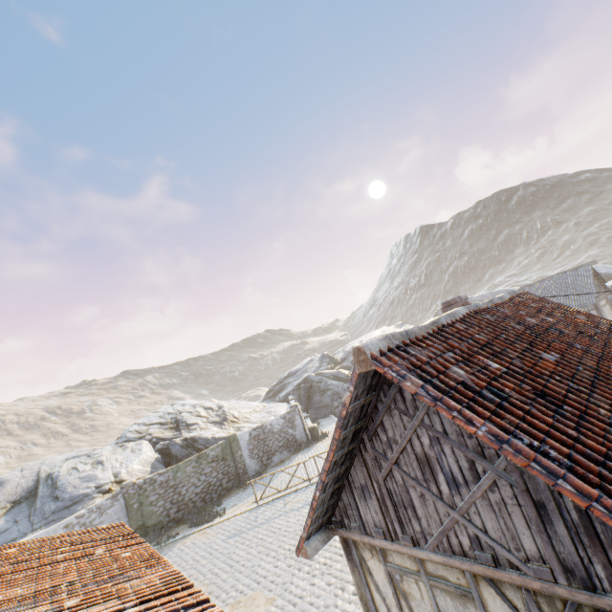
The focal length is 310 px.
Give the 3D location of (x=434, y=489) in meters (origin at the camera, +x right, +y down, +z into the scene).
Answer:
(1.71, 2.43, 4.06)

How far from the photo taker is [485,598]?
4020 millimetres

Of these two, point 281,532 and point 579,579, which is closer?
point 579,579

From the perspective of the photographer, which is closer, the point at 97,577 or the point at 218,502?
the point at 97,577

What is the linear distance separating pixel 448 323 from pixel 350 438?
2533 millimetres

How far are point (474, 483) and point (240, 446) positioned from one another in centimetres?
1996

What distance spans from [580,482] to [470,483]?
1461mm

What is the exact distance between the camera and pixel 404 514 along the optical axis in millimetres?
4465

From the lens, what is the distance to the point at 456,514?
385cm

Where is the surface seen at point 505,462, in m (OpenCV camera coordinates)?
(2.19, 1.72, 3.37)

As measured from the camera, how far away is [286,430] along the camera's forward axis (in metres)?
23.6

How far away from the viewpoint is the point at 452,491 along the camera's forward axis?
153 inches

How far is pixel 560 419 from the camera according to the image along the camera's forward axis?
3234 mm

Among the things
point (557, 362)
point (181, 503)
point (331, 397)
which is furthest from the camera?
point (331, 397)

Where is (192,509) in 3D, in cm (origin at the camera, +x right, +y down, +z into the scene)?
(-669, 1201, 1808)

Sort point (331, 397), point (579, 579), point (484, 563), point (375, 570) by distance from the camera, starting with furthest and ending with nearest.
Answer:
point (331, 397), point (375, 570), point (484, 563), point (579, 579)

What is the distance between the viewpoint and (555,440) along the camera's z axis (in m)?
2.95

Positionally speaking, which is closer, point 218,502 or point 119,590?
point 119,590

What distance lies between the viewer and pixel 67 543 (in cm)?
834

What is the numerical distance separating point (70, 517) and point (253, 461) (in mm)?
10153

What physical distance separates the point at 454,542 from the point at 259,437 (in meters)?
20.0

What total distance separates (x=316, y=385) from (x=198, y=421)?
43.0ft

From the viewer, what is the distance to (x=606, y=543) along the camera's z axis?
2850 mm
